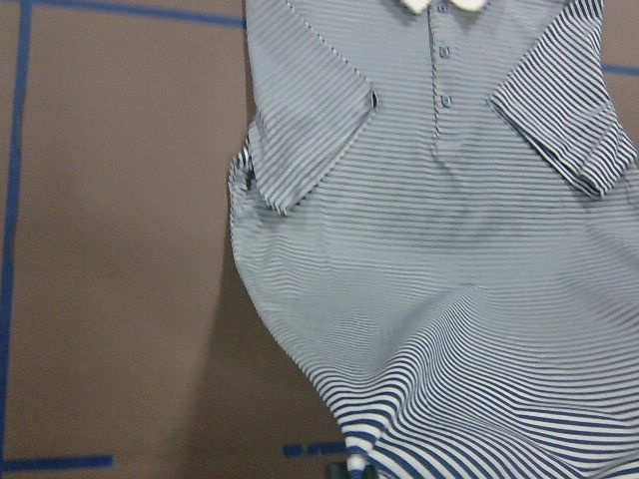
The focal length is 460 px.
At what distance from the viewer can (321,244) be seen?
1.435 feet

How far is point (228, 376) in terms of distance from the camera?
0.409 m

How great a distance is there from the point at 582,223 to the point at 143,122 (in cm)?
46.5

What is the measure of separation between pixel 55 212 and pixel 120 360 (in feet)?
0.464

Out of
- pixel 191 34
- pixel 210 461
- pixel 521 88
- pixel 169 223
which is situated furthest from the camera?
pixel 521 88

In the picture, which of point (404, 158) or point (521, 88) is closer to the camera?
point (404, 158)

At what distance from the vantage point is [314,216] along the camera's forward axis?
0.440m

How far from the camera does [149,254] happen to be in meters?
0.421

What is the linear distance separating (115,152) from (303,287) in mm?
213

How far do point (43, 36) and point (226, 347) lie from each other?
33.3 cm

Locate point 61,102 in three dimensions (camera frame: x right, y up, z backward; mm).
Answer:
(-237, 128, -424)

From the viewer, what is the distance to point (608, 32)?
54.1cm

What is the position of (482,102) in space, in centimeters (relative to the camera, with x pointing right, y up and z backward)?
(17.5, 15.1, -49.9)

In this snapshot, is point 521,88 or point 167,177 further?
point 521,88

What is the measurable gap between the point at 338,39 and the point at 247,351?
0.325m

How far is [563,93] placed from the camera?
0.519 meters

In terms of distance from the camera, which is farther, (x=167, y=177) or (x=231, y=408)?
(x=167, y=177)

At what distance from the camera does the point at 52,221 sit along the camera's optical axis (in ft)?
1.323

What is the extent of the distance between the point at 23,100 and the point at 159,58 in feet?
0.413

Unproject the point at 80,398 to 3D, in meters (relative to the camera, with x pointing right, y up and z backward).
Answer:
(-0.201, -0.131, -0.389)

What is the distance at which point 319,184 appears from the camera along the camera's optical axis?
0.443 metres

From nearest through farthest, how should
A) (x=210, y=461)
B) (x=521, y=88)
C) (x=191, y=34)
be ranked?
(x=210, y=461)
(x=191, y=34)
(x=521, y=88)

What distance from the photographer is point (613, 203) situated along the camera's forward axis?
0.510 meters
